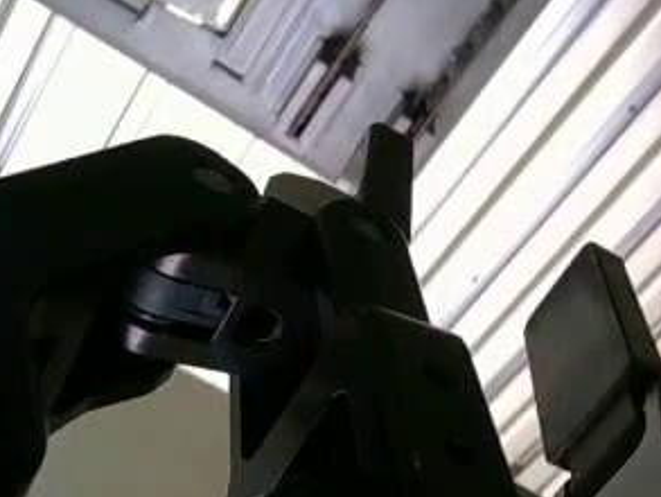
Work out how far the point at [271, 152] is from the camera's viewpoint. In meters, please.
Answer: 0.368 meters
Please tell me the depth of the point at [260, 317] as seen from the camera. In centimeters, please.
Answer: 10.7 centimeters
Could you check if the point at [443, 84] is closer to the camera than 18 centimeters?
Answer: No
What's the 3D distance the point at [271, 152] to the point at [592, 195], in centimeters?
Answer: 13.2 centimeters
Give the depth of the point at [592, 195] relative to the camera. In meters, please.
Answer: 0.359 meters
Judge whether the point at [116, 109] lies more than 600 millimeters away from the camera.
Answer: No
